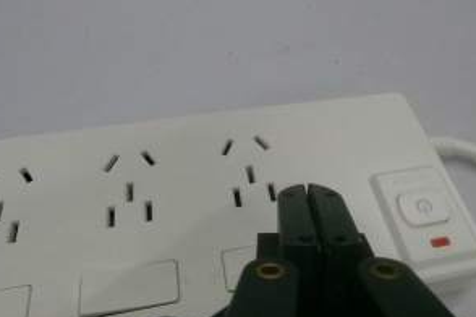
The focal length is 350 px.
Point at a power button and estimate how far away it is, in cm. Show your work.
Location: (423, 207)
Edges: (421, 190), (427, 226)
Size in the image = sqrt((427 - 421)**2 + (226 - 190)**2) = 36 px
Physical size ~ 1.4 cm
Distance from the camera = focal length * physical size / size in the image = 350 * 1.4 / 36 = 13.6 cm
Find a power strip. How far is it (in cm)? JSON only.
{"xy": [94, 224], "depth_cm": 11.9}
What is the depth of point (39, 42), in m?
0.20
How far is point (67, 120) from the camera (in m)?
0.17
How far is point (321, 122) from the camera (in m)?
0.15
